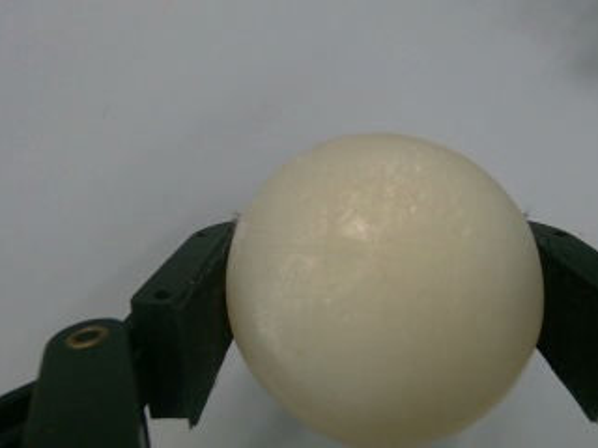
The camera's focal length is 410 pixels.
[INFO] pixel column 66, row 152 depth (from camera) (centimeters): 19.4
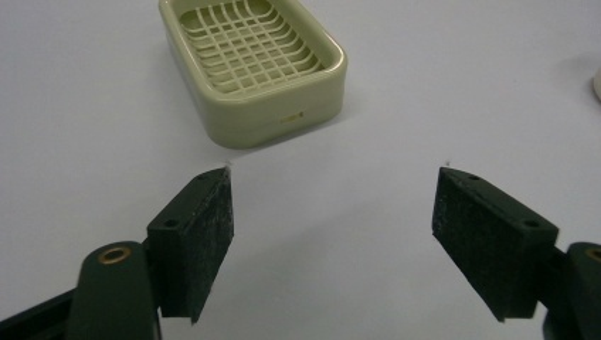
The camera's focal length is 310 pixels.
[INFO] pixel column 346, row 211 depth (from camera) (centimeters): 15.2
